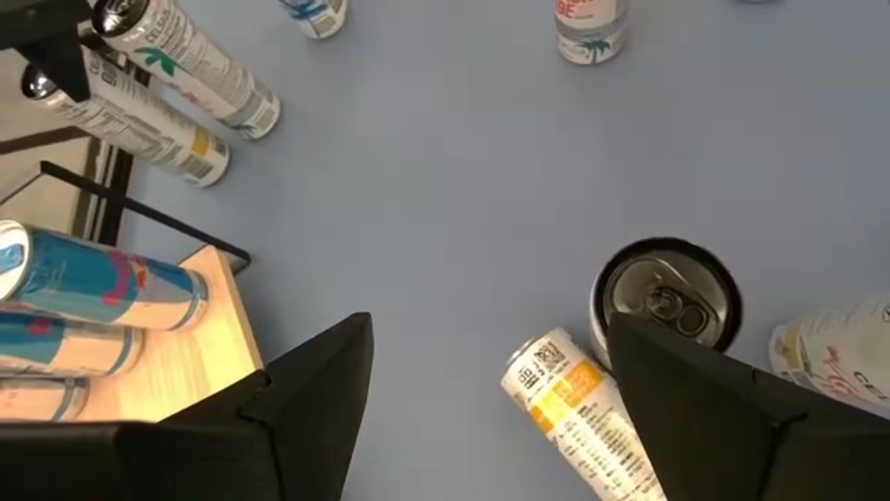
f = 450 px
Distance between end-effector fingertips and the white can @ [125, 116]? (Unit: cm) The distance separating the white can @ [125, 116] from the fingertips is 39.6 centimetres.
Tell me the sideways offset of the blue canned beverage @ [70, 277] relative to the end effector. (Unit: cm) The horizontal offset in the image from the tool tip to the blue canned beverage @ [70, 277] is 24.2 centimetres left.
How far does the TCP still need to travel forward to reach the level of the blue canned beverage @ [70, 277]? (Unit: cm) Moving straight along its axis, the tool tip reaches the level of the blue canned beverage @ [70, 277] after 15.3 centimetres.
